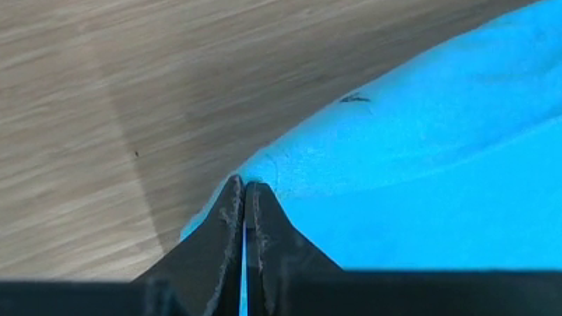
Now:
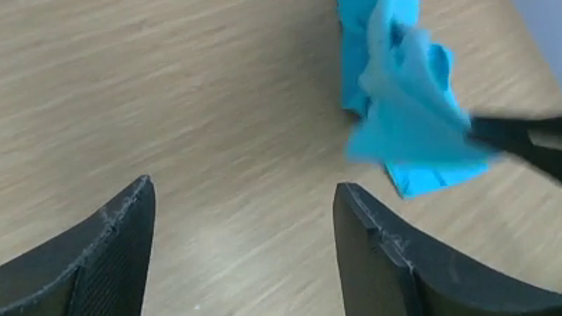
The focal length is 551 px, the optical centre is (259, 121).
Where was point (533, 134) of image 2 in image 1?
moved
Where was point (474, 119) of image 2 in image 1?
moved
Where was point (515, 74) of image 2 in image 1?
out of view
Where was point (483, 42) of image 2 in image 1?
out of view
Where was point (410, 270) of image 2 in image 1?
on the gripper
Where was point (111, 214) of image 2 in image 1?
on the gripper
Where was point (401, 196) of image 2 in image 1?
out of view
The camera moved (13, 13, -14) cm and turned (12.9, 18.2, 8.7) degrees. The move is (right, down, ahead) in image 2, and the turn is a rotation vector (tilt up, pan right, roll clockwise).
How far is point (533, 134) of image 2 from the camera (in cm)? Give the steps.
In image 1: it moved, so can't triangulate
Depth ≈ 23.0 cm
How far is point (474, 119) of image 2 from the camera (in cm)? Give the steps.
In image 1: it moved, so can't triangulate
Depth ≈ 25.6 cm
